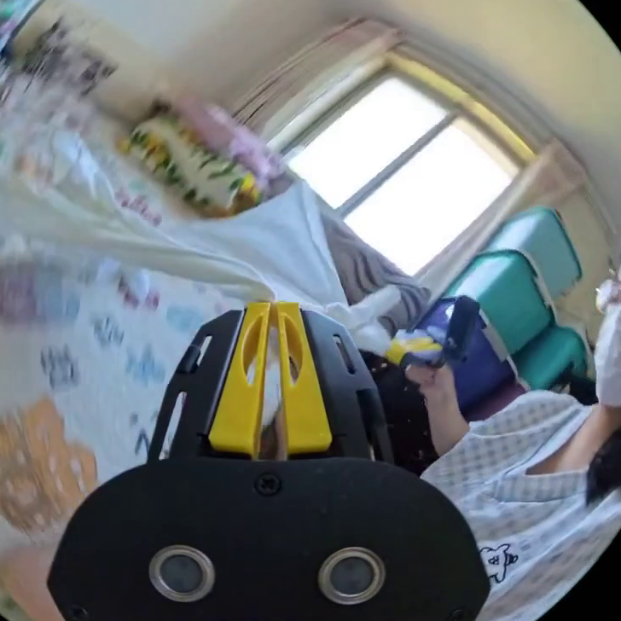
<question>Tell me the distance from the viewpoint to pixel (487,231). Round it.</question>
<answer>106 cm.</answer>
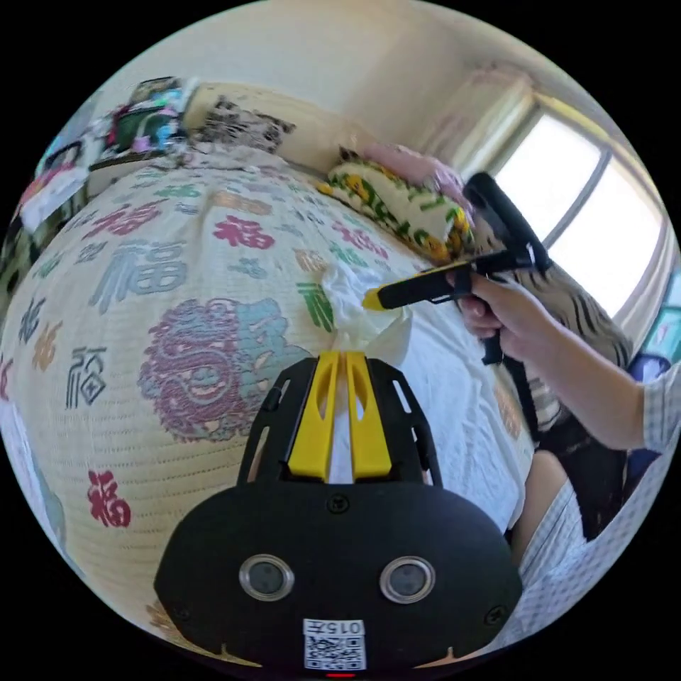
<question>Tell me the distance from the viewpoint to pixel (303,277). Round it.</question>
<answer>32 cm.</answer>
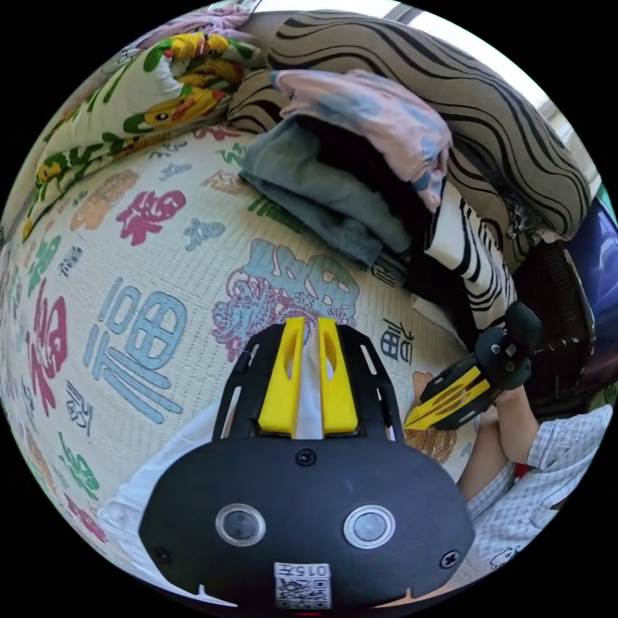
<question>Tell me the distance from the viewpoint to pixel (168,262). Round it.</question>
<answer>19 cm.</answer>
